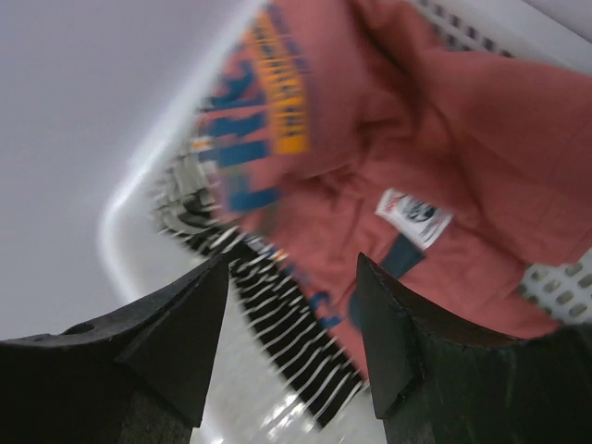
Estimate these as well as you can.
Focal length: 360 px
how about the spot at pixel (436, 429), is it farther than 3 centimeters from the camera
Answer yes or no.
Yes
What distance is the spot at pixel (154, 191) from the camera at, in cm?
24.0
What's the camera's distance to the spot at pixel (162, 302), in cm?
9.5
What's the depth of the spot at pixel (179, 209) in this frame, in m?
0.247
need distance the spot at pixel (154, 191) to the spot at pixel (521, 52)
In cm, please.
21.9
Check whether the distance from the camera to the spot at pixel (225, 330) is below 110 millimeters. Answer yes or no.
No
